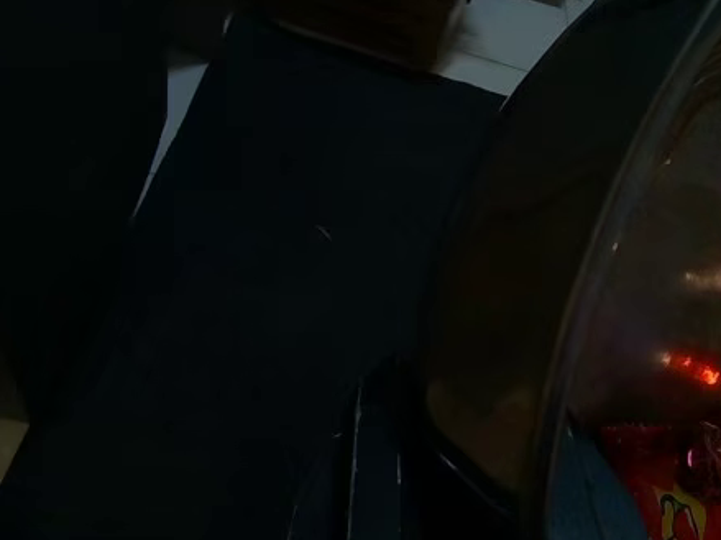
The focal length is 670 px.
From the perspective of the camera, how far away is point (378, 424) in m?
0.081

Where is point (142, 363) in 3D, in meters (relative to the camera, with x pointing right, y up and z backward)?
(-0.267, -0.115, -0.817)

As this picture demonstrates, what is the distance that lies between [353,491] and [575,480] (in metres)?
0.024

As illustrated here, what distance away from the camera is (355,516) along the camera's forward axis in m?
0.070

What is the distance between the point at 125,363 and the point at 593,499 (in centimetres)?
80.8

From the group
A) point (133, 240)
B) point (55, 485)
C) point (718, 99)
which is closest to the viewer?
point (718, 99)

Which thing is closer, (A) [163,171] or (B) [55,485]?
(B) [55,485]

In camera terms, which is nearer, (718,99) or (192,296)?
(718,99)

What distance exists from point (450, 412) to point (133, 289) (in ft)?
2.792

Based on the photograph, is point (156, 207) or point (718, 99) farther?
point (156, 207)

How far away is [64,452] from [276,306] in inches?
11.95

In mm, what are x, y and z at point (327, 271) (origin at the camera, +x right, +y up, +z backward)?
(-47, -3, -939)

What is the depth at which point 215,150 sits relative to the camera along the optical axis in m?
1.030

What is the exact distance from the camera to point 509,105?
8.5cm

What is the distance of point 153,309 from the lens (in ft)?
2.820

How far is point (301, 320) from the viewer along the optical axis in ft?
2.911

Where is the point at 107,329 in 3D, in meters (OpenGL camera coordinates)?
(-0.315, -0.074, -0.835)

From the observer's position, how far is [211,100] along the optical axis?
3.582 feet

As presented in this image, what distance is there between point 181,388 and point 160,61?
43.2 centimetres

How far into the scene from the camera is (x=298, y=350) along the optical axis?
86.2 cm

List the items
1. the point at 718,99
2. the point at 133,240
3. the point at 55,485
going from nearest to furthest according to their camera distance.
the point at 718,99 < the point at 55,485 < the point at 133,240

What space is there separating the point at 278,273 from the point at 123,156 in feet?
0.817

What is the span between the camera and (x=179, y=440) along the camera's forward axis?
770mm
